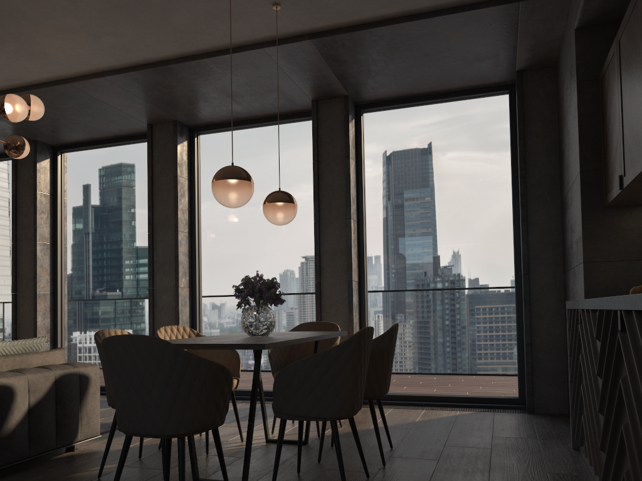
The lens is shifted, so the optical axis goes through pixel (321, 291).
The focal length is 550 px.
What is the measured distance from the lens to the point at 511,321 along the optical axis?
16.8ft

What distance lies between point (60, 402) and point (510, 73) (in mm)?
4502

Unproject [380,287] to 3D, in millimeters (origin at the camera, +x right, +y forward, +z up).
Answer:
(596, 5515, 40)

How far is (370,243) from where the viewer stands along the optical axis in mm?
5560

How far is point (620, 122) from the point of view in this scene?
3038mm

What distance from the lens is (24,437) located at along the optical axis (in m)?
3.25

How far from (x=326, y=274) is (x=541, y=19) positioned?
9.07ft

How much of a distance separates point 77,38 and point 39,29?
265mm

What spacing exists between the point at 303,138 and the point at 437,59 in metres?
1.69

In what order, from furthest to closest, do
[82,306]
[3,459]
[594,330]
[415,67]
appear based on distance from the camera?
[82,306] > [415,67] > [3,459] > [594,330]

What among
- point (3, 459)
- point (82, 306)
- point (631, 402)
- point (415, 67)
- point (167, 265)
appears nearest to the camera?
point (631, 402)

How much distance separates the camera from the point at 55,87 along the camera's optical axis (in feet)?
16.6

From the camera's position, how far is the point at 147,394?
7.73ft

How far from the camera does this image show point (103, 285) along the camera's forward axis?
6.56 meters

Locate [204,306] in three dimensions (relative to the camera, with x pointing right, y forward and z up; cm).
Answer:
(-129, 613, -17)

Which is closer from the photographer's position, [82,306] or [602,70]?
[602,70]

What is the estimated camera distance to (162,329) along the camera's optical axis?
3.89m

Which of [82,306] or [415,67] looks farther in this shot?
[82,306]

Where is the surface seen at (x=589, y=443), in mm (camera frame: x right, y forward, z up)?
(1412, 2910, -802)

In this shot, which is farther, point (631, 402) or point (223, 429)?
point (223, 429)

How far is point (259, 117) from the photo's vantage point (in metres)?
5.93

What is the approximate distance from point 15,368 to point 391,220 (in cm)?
351

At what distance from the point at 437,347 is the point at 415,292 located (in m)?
0.57
